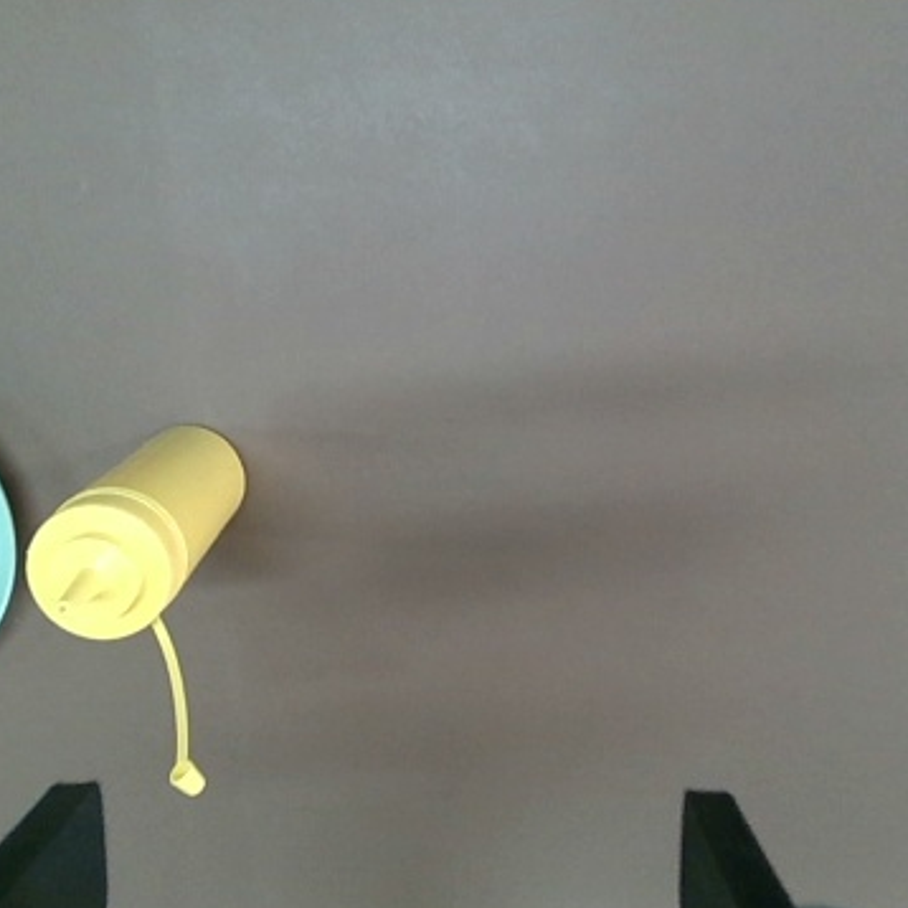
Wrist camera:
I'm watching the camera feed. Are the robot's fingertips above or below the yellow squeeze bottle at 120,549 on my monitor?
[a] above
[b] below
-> [b]
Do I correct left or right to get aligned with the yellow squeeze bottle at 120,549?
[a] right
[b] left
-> [b]
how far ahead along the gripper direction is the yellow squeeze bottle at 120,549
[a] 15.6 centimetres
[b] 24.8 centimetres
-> [b]
